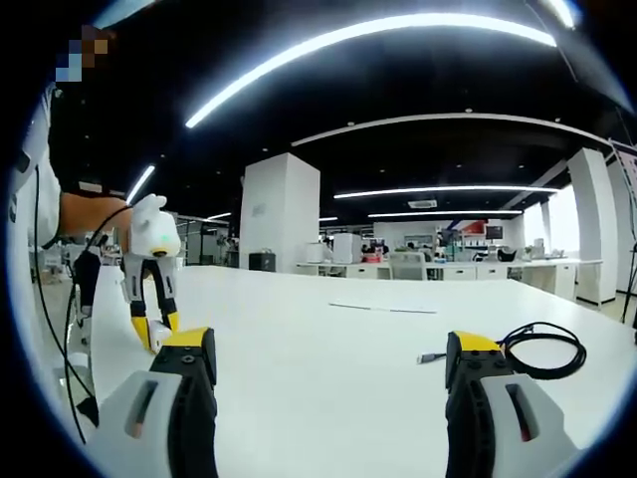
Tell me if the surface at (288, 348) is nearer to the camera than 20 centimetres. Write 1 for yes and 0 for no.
0

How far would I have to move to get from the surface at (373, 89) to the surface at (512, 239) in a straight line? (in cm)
583.6

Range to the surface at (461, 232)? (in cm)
519.6

